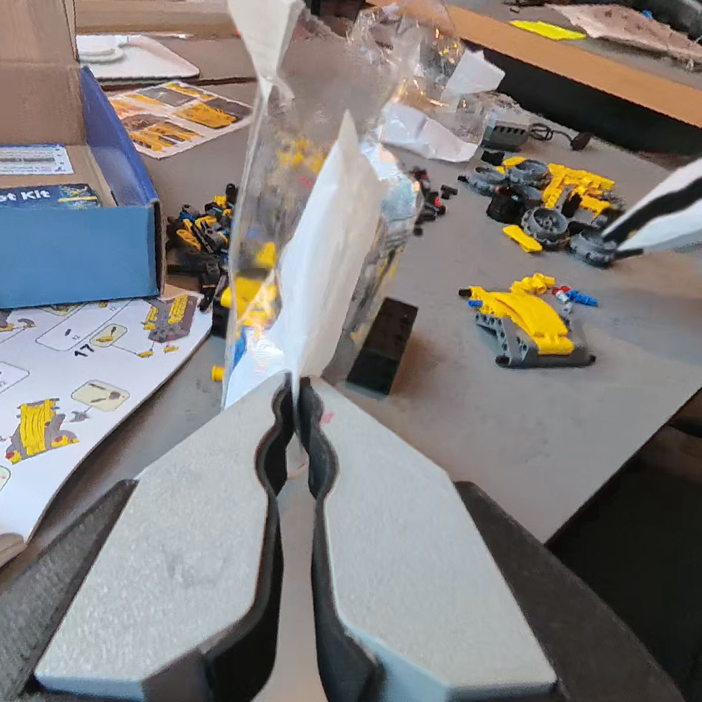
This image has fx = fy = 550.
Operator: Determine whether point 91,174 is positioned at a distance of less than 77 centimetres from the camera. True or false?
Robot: True.
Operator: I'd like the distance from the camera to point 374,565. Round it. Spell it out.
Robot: Eight centimetres.
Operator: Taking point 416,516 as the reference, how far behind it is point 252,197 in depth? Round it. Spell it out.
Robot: Six centimetres.
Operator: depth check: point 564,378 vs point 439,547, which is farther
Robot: Point 564,378.
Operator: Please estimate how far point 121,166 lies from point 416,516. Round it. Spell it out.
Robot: Thirty-four centimetres.
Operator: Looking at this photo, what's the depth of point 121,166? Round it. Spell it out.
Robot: Thirty-five centimetres.
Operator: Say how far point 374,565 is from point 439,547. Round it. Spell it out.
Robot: One centimetre.
